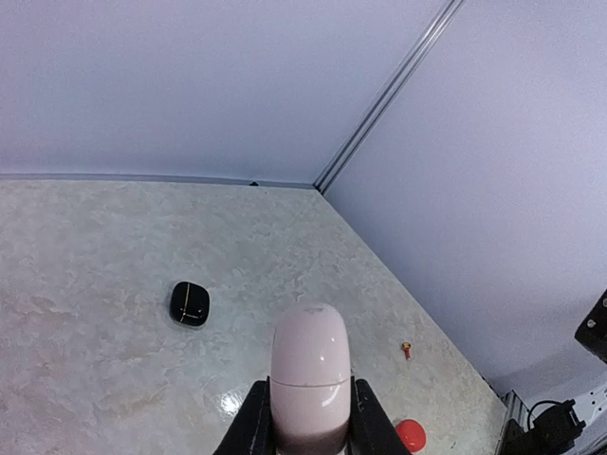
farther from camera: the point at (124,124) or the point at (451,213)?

the point at (451,213)

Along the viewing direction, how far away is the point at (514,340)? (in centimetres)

62.9 cm

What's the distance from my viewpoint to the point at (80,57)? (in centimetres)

31.9 cm

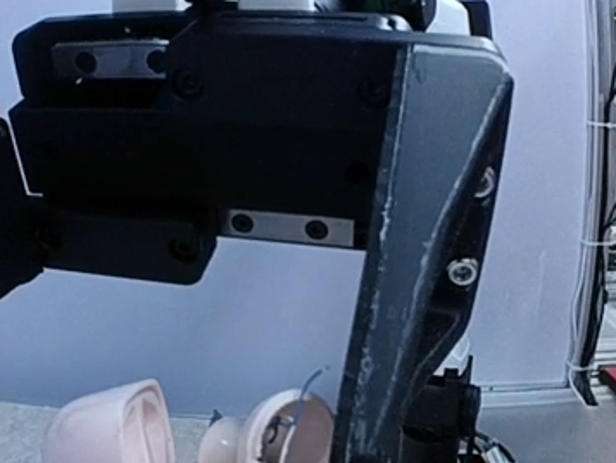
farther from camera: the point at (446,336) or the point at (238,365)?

the point at (238,365)

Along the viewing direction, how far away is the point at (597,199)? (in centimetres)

73.3 cm

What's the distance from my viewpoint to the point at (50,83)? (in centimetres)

13.8 cm

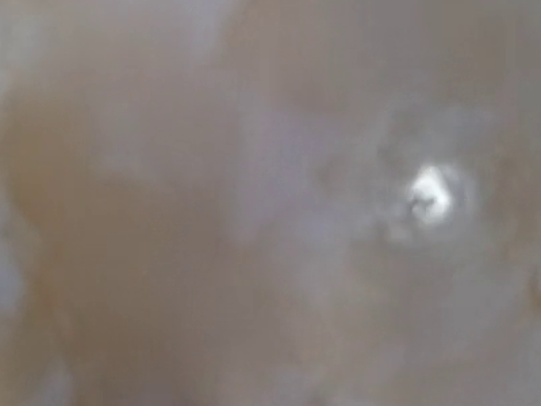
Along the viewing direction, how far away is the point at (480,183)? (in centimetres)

6.6 cm

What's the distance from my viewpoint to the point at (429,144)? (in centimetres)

6.3 cm

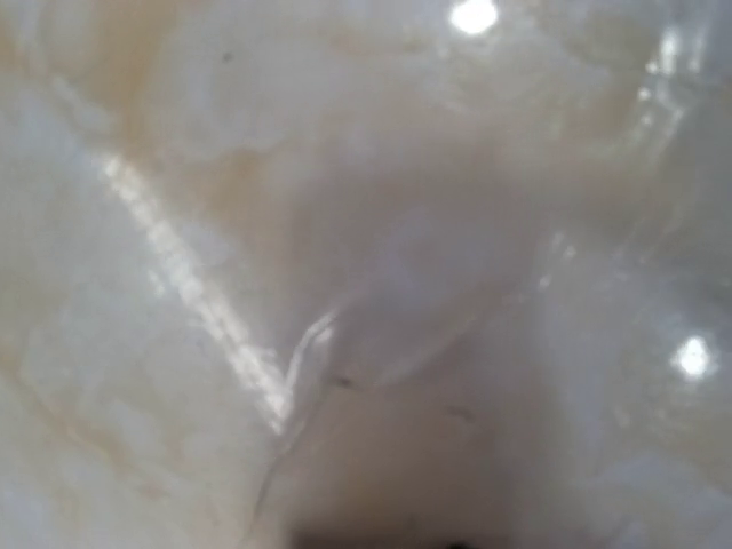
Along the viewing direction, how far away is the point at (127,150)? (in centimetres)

8.7 cm

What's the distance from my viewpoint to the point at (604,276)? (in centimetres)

8.0 cm

